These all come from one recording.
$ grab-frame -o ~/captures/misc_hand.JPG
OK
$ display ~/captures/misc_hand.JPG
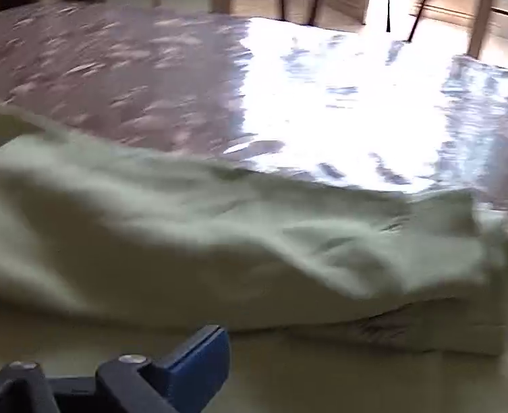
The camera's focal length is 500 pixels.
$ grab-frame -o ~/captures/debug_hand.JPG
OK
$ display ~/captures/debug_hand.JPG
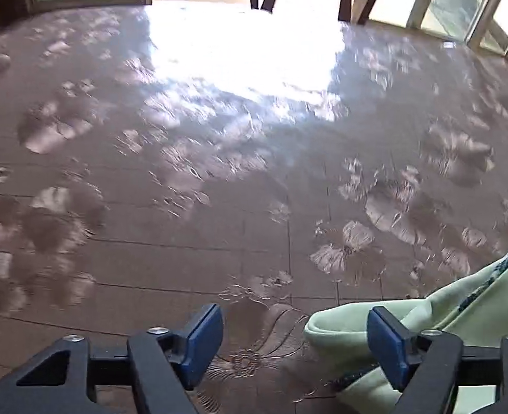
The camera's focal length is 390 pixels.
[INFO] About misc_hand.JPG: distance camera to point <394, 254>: 25.4 cm
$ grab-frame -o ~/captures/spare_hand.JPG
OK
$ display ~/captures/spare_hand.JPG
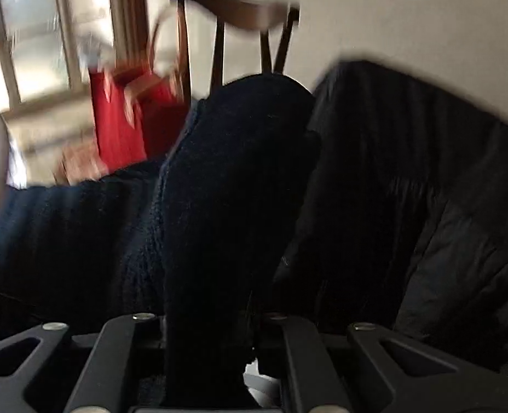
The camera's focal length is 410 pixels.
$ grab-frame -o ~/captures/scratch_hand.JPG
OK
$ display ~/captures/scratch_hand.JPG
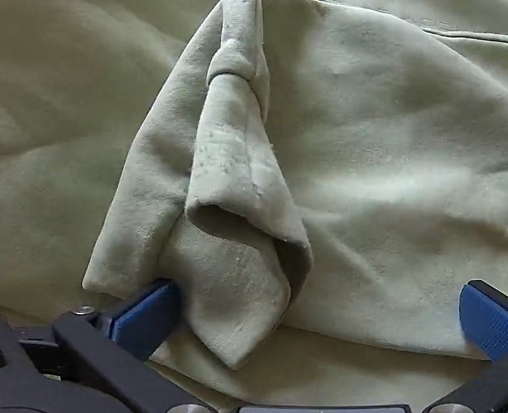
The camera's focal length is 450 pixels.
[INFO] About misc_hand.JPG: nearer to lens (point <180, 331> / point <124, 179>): Point <180, 331>
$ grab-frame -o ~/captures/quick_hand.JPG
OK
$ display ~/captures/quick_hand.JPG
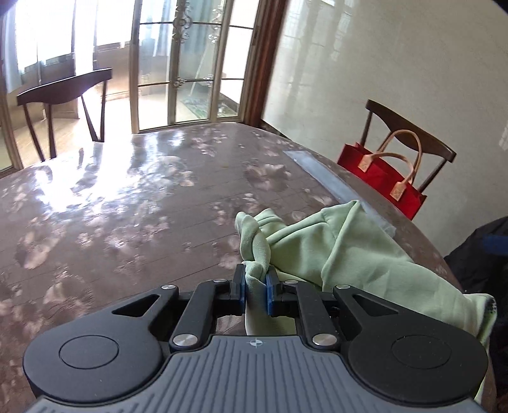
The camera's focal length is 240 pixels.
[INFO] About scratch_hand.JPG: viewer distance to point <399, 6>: 22.4 cm
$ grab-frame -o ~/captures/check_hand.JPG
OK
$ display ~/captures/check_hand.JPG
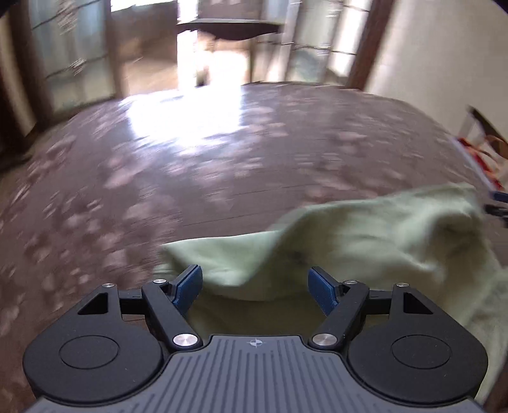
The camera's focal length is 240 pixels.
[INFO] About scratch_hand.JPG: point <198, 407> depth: 6.7 cm
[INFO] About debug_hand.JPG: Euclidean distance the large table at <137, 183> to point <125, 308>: 10.4 cm
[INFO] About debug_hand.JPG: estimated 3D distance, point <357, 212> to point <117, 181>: 19.5 cm
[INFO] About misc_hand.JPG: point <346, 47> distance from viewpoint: 61.3 cm
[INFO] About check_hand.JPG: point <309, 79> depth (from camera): 224.4 cm
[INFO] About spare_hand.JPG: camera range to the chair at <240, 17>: 82.4 cm
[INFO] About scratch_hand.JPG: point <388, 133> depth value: 18.8 cm
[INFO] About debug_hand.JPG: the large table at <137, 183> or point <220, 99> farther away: Point <220, 99>
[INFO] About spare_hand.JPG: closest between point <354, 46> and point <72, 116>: Point <354, 46>
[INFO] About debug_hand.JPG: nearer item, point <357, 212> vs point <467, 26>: Point <357, 212>
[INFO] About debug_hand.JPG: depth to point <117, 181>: 30.2 cm
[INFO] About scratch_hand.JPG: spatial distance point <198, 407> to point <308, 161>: 13.8 cm
